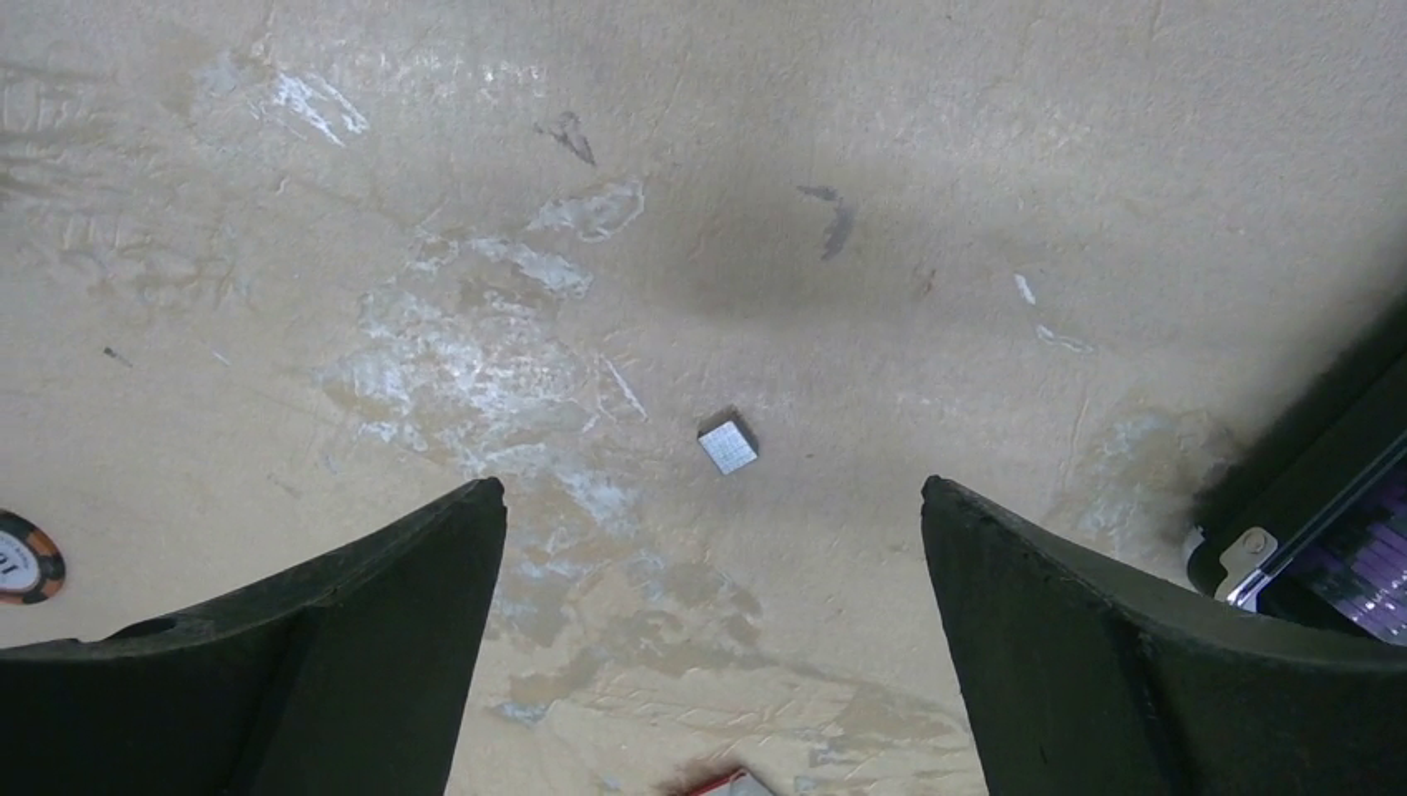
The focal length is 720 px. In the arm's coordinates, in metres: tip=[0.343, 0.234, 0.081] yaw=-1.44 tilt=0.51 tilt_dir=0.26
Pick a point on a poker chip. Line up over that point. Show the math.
Poker chip: at (37, 589)
Going straight down, the gripper lands at: (725, 430)
Gap right in the image ≈ -0.246 m
Gap up in the image ≈ -0.068 m
Image right, in the arm's axes = (cos(yaw), sin(yaw)) = (cos(-1.44), sin(-1.44)) = (0.130, -0.991)
Image up, in the arm's axes = (-sin(yaw), cos(yaw)) = (0.991, 0.130)
Move = gap right × image right + gap up × image up = -0.246 × (0.130, -0.991) + (-0.068) × (0.991, 0.130) = (-0.099, 0.235) m
New position = tip + move = (0.343, 0.234) + (-0.099, 0.235) = (0.244, 0.469) m
Length of the move = √((-0.099)² + 0.235²) = 0.255 m
Lined up before the move (within 0.02 m)? 0.255 ≥ 0.02, so no
